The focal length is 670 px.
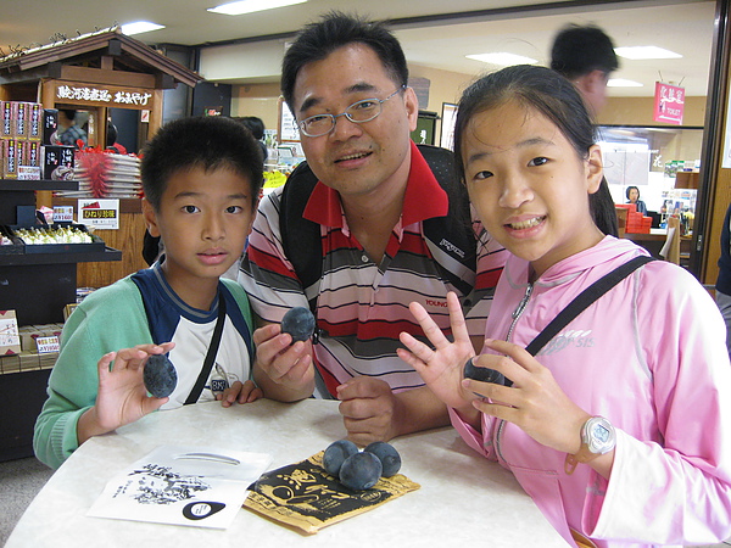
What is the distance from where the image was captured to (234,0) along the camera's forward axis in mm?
7926

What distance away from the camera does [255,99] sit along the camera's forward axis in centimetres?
1097

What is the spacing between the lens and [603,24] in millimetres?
6273

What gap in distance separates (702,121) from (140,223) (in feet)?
14.4

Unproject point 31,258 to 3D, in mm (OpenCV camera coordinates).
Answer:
(-1486, -68, 2980)

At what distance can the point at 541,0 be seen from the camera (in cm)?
650

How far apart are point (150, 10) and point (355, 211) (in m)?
7.99

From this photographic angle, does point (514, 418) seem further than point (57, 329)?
No

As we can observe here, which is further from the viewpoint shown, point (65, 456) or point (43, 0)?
point (43, 0)

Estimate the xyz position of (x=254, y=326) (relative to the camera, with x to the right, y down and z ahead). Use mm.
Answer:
(-300, 143, 1807)

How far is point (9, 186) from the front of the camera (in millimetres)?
3029

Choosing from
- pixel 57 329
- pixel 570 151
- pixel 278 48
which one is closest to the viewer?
pixel 570 151

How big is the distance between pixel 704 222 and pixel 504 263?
440 centimetres

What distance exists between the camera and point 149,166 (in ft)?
5.72

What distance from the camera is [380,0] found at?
279 inches

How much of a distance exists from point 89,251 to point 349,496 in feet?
8.25

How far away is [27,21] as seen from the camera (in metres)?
9.81

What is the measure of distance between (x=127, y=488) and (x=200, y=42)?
35.5 feet

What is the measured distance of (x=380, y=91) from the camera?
1.68 meters

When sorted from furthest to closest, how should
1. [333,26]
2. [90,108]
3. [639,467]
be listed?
[90,108], [333,26], [639,467]

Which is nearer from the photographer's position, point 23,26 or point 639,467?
point 639,467

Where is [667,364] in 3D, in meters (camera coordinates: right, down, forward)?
(0.46, 0.14, 1.03)

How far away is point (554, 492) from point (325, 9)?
7.45 meters
